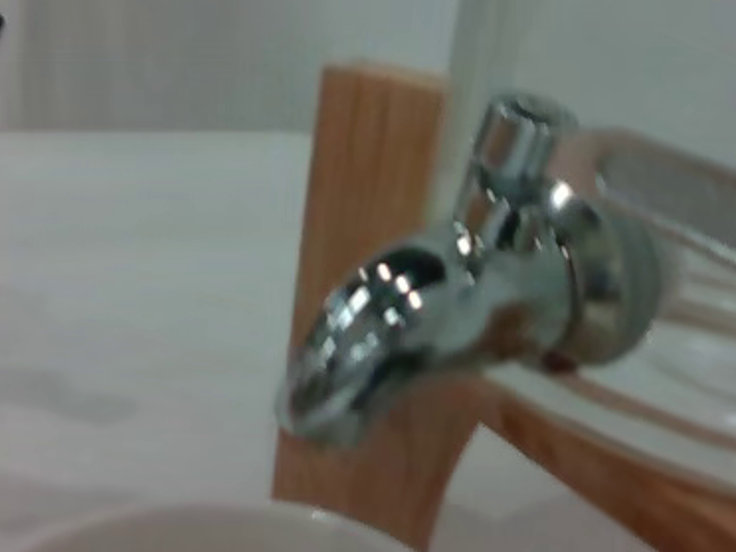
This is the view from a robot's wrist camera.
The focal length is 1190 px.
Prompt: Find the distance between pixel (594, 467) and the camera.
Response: About 22.6 centimeters from the camera.

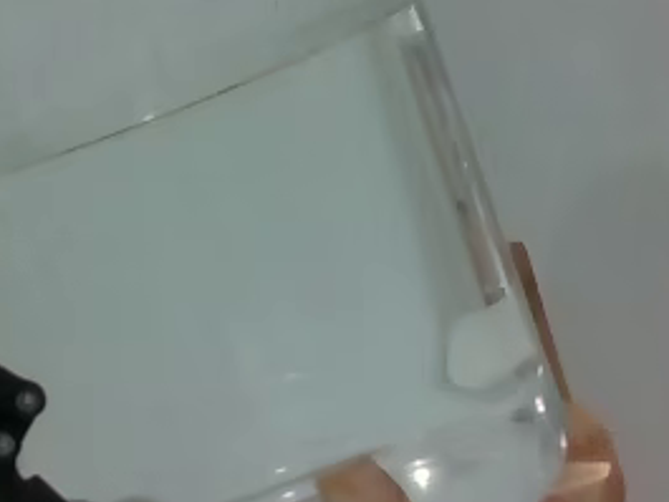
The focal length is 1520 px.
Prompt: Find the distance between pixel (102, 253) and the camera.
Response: About 36.5 centimeters from the camera.

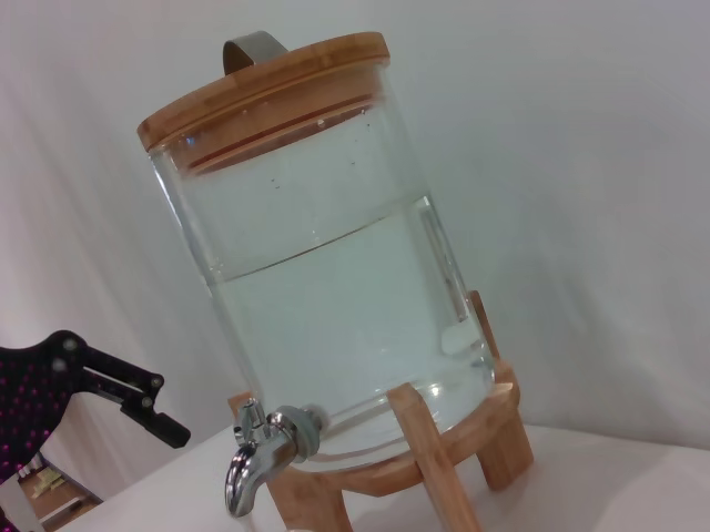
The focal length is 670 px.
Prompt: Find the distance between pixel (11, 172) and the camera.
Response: About 144.9 centimeters from the camera.

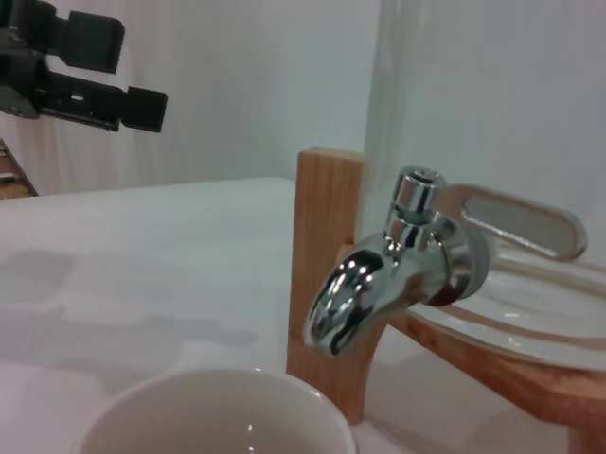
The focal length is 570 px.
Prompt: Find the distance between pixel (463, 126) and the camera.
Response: About 19.2 centimeters from the camera.

